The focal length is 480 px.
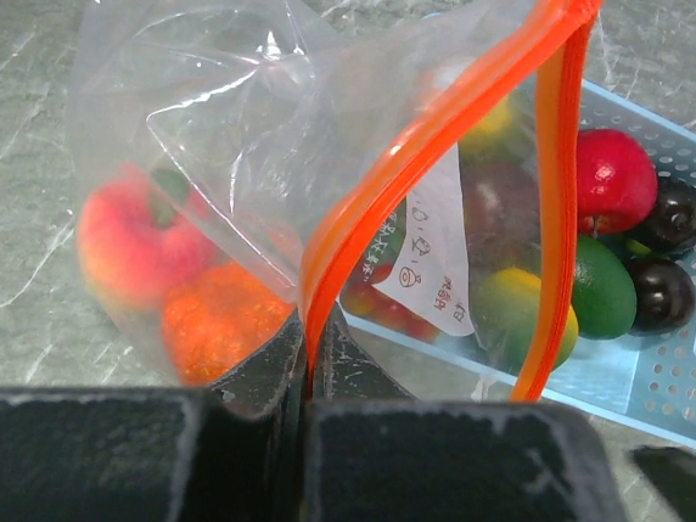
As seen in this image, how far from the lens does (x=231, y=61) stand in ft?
1.185

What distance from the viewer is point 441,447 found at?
0.032m

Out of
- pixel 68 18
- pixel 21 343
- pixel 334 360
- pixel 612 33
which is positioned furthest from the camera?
pixel 612 33

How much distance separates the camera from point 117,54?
0.342 meters

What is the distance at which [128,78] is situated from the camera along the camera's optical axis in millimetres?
343

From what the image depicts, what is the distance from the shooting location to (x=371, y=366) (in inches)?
4.07

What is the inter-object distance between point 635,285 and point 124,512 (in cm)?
39.5

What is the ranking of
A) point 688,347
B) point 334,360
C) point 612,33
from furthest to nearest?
point 612,33 → point 688,347 → point 334,360

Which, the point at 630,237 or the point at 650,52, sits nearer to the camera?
the point at 630,237

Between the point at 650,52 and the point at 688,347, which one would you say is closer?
the point at 688,347

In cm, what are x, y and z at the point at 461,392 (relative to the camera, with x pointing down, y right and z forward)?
(9.6, 8.3, 35.2)

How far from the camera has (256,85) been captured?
0.362 meters

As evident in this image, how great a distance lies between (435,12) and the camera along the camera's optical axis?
0.398m

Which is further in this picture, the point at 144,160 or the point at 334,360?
the point at 144,160

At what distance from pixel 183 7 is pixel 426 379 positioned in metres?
0.333

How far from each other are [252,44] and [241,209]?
139mm

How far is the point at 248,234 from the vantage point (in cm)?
31.4

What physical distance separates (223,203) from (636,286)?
1.011 feet

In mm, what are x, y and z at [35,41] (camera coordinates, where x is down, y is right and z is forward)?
(-155, -220, 326)

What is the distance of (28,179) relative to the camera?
31.5 centimetres

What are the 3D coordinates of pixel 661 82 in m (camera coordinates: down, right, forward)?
(-0.168, 0.294, 0.443)

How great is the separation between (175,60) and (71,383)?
242mm

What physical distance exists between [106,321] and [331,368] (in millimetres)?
268
